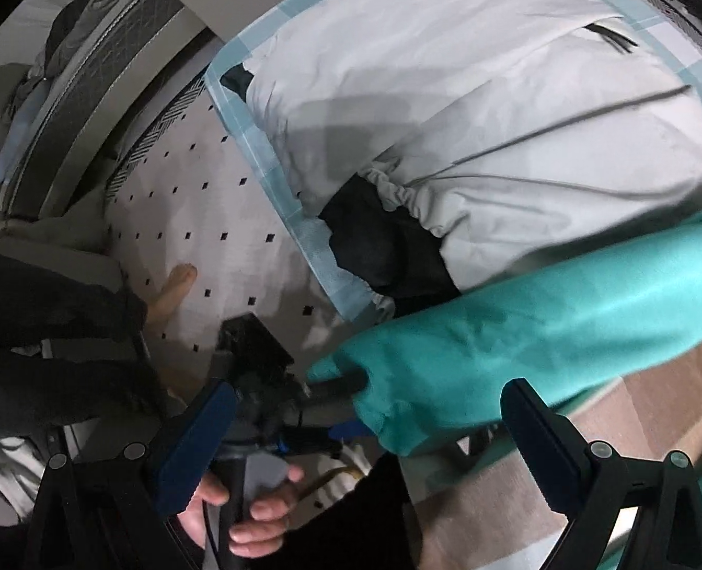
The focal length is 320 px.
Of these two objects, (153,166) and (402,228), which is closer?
(402,228)

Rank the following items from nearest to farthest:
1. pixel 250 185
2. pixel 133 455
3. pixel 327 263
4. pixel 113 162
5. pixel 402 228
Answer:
pixel 133 455 < pixel 402 228 < pixel 327 263 < pixel 250 185 < pixel 113 162

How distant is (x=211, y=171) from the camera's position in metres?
0.790

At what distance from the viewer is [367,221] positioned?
19.9 centimetres

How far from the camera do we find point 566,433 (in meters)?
0.069

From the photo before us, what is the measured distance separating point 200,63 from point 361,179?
1162 millimetres

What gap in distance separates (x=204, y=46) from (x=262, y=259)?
37.44 inches

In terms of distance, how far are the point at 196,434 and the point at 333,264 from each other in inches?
7.43

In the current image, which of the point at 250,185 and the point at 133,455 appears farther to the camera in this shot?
the point at 250,185

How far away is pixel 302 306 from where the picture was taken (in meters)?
0.654

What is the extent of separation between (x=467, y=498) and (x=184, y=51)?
5.016 feet

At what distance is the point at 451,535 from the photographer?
0.416 ft

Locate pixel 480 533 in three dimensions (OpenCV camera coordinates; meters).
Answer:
(0.066, 0.132, 0.122)

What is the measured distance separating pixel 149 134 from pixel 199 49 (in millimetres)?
384

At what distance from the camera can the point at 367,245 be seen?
7.97 inches

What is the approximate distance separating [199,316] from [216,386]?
729 mm

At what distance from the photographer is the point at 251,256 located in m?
0.709

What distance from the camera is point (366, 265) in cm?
20.7

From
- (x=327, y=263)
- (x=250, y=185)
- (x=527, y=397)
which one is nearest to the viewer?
(x=527, y=397)

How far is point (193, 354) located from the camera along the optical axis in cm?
75.1

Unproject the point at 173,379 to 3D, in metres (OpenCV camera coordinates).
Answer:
(-0.494, 0.258, 0.770)

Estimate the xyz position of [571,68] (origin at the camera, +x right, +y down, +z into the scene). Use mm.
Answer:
(140, -142, 136)

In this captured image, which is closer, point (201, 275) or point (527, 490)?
point (527, 490)
